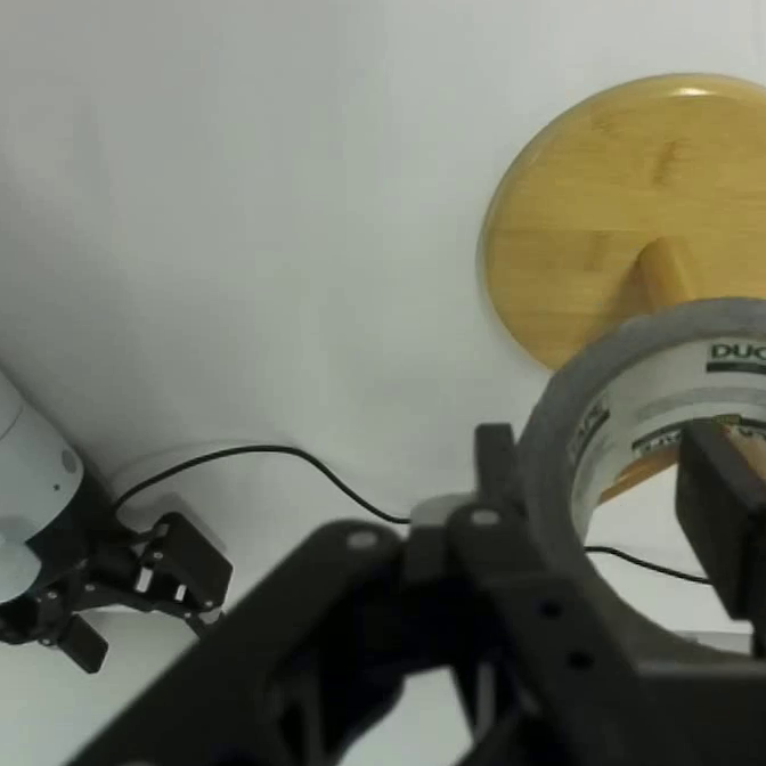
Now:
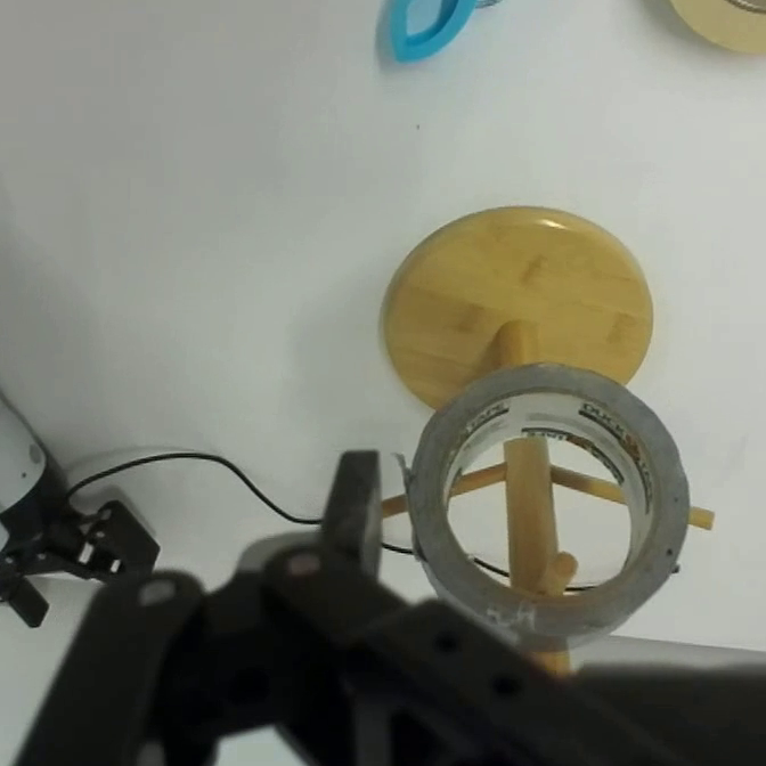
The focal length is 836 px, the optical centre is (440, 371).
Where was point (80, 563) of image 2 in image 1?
[137, 593]
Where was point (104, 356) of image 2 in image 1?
[141, 330]
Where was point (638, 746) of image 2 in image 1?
on the gripper
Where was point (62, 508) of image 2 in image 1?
[109, 526]
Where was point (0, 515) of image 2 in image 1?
[30, 540]
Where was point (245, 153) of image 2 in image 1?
[302, 23]
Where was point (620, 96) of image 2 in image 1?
out of view
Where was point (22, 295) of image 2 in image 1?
[31, 258]
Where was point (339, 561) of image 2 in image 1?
on the gripper
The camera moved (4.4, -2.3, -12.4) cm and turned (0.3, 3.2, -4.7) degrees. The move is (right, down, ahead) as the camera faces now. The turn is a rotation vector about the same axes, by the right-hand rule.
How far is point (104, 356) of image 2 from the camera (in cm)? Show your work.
Same point in image 1: (141, 330)
Lens distortion: small
Without the rotation = (141, 330) rotated by (-0.3, -3.2, 4.7) degrees = (92, 307)
Shift in y = 307 - 356 = -49 px
Pixels from centre = 307 - 371 = -64 px
Depth = (focal length * move down - pixels from centre * move ahead) / shift = (836 * (-2.3) - (-64) * (-12.4)) / (-49) = (-1922.8 - 793.6) / (-49) = -2716.4 / (-49) = 55.4 cm
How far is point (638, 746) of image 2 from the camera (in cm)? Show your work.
Same point in image 1: it moves with the camera, so can't triangulate
Estimated depth: about 7.5 cm
